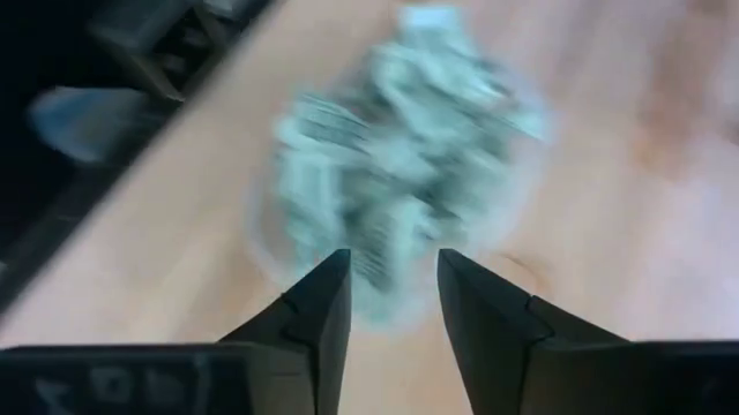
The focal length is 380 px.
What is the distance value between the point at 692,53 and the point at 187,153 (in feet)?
1.057

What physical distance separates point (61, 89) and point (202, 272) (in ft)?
0.457

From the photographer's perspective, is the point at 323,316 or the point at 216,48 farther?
the point at 216,48

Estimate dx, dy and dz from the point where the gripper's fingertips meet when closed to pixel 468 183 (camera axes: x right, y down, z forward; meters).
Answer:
(0.036, -0.029, 0.061)

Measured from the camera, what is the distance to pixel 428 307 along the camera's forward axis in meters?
0.187

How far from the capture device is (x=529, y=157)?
0.215m

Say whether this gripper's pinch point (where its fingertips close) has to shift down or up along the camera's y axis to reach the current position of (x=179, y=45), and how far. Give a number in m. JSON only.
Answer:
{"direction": "up", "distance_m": 0.095}

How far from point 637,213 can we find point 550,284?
68 millimetres

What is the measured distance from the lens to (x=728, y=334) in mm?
189

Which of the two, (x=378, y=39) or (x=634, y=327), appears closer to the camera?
(x=634, y=327)

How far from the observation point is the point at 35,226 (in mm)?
191

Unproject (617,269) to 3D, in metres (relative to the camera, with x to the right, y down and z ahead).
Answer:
(0.133, 0.033, 0.197)

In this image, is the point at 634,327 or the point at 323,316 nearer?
the point at 323,316

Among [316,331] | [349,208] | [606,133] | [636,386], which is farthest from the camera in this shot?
[606,133]

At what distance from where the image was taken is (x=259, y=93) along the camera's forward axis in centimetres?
22.1

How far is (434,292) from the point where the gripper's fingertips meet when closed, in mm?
87

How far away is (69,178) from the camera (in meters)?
0.199

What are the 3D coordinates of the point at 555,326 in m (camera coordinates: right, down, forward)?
(0.031, 0.020, 0.061)

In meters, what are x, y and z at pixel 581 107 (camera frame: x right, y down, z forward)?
(0.131, -0.060, 0.227)

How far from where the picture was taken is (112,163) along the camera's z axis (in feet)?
0.664

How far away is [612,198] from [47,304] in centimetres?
29.8

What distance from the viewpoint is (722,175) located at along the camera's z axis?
217 mm

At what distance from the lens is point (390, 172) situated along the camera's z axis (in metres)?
0.163

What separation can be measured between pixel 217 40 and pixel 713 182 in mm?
288

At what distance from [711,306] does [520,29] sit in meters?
0.192

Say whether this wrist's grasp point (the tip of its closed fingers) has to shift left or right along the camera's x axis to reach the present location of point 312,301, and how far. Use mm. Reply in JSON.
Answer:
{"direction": "left", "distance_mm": 21}

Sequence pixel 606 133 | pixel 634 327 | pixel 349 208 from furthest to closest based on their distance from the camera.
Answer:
1. pixel 606 133
2. pixel 634 327
3. pixel 349 208
